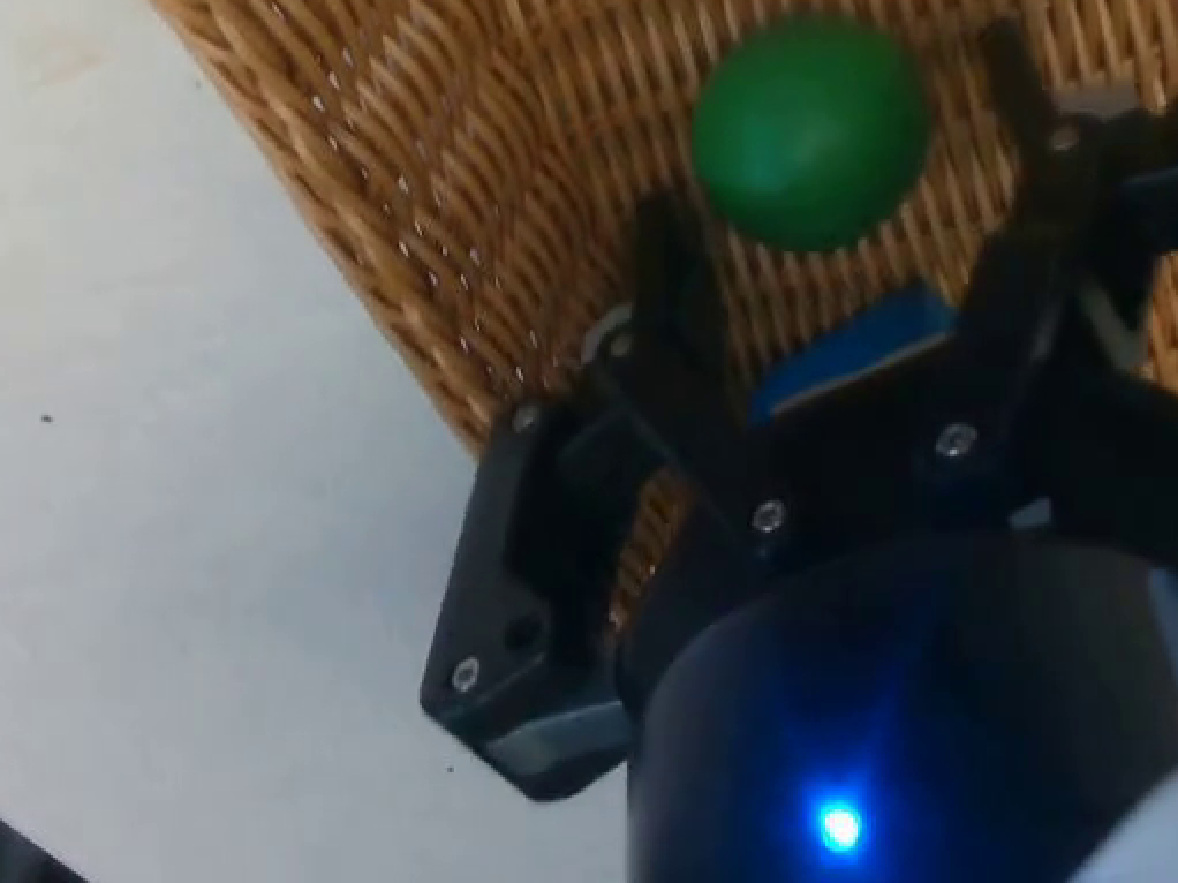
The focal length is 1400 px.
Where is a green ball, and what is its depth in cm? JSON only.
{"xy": [812, 130], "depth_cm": 24.1}
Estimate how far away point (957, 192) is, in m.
0.296
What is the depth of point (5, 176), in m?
0.332
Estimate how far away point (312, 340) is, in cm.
35.8
